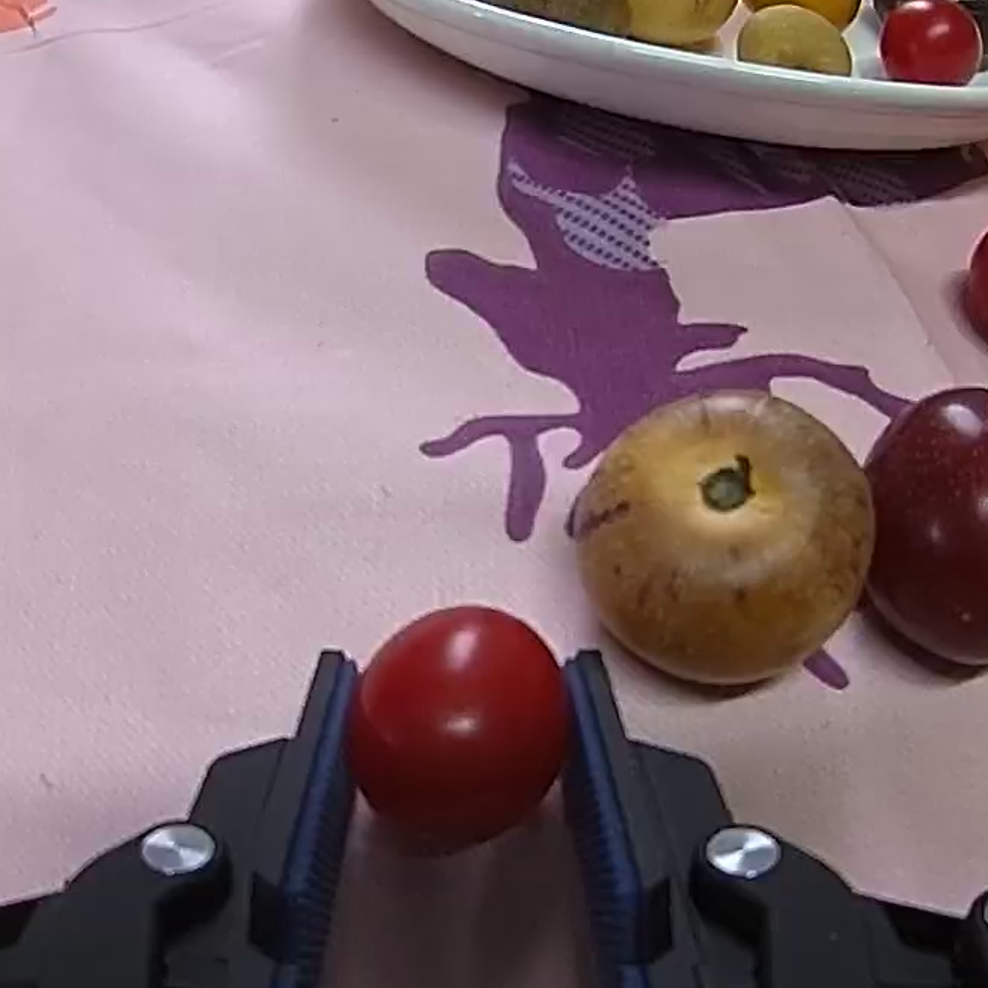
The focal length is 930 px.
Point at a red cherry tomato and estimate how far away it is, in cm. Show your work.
Pixel: (455, 726)
Endpoints: (354, 785), (561, 670)
Apparent size = sqrt((561 - 354)^2 + (785 - 670)^2) = 237 px
True size ≈ 2.8 cm
Distance from the camera = focal length * true size / apparent size = 930 * 2.8 / 237 = 11.0 cm
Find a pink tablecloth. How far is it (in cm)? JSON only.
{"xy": [2, 420], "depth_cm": 15.7}
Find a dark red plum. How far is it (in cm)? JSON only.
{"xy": [981, 523], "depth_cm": 11.1}
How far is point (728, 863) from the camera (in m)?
0.08
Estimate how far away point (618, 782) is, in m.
0.09
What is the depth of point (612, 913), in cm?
7.9
